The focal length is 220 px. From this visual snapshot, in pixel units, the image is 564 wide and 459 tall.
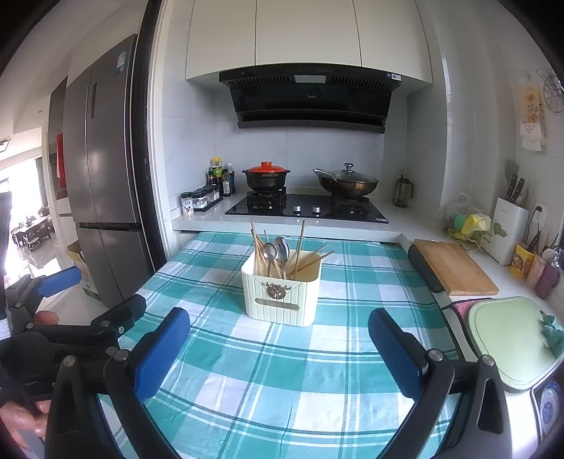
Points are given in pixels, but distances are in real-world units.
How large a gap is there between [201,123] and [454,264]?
4.583 feet

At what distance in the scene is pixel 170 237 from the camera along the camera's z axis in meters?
0.951

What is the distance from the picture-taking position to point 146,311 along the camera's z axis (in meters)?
0.479

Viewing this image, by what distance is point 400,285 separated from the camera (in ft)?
1.887

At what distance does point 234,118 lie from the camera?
123.5cm

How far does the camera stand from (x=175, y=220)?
95.8cm

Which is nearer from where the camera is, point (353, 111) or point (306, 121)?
point (353, 111)

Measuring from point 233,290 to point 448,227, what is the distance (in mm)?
994

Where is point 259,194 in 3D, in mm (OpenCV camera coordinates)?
(-95, -258, 1118)

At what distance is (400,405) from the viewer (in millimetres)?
253

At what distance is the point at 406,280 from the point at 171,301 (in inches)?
27.61

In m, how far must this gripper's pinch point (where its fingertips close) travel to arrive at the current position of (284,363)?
0.310

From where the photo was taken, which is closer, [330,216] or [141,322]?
[141,322]

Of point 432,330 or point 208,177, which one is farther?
point 208,177

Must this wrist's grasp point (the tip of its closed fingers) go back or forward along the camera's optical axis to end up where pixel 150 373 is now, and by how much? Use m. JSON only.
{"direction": "back", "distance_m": 0.059}

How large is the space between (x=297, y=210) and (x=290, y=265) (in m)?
0.501

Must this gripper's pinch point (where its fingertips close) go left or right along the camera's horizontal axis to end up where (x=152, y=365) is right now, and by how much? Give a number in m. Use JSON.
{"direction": "left", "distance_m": 0.057}

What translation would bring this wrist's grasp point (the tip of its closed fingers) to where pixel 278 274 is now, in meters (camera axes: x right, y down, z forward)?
(-0.001, 0.036, 0.381)

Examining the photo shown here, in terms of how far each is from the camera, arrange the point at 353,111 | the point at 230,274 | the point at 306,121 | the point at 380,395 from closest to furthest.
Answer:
the point at 380,395 < the point at 230,274 < the point at 353,111 < the point at 306,121

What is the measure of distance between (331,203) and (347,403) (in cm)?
95.5

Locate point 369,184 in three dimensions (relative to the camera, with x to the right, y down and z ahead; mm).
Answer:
(436, -283, 948)

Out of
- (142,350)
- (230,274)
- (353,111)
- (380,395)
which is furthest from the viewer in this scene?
(353,111)

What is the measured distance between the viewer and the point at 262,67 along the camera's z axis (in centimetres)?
77.6

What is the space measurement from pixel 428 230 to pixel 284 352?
0.828 m

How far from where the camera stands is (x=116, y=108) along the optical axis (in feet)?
2.233

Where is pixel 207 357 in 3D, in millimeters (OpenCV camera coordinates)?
(-141, 228, 376)

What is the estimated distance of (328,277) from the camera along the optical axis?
2.073ft
